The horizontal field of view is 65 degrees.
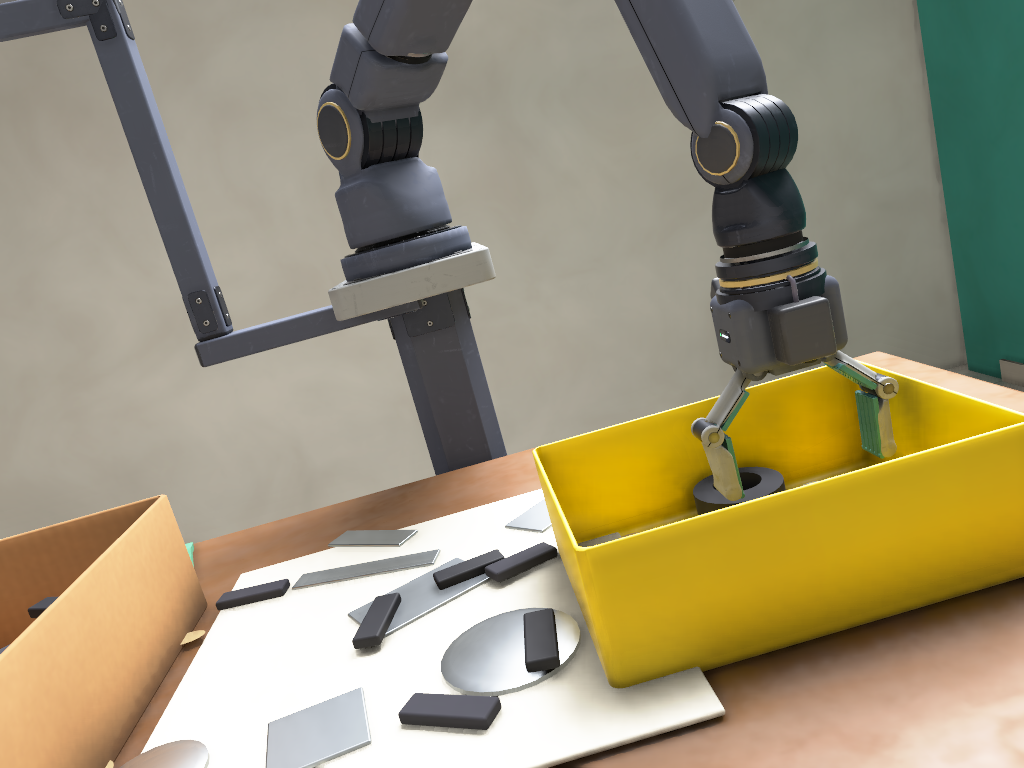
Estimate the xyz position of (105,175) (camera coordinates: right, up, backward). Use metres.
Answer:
(-1.352, 0.693, -2.658)

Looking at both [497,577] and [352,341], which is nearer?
[497,577]

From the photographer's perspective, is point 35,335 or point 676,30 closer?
point 676,30

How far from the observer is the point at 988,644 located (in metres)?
0.40

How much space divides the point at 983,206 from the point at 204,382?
8.962 feet

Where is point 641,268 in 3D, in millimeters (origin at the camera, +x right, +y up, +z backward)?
(468, 417, -2887)

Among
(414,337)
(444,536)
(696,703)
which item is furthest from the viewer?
(414,337)

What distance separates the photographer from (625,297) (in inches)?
114.27

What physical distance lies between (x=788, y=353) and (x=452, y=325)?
0.49 metres

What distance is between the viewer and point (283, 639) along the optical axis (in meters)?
0.60

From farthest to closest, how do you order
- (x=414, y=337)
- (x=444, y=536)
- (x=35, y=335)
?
(x=35, y=335) → (x=414, y=337) → (x=444, y=536)

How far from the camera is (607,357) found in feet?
9.64

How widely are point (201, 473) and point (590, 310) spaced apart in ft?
5.00

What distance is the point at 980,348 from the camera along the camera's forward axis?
2.90 m

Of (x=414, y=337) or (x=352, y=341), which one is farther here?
(x=352, y=341)

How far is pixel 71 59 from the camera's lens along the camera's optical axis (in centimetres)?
258.2

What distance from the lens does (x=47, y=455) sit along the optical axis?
2.82 metres

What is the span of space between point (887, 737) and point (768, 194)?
303mm

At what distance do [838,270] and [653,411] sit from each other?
2.811ft

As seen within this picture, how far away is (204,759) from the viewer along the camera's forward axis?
0.47 meters

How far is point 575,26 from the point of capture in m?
2.71

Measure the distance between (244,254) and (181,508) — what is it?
3.120 ft

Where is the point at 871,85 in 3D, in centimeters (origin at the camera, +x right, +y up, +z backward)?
(127.6, 105.9, -283.8)
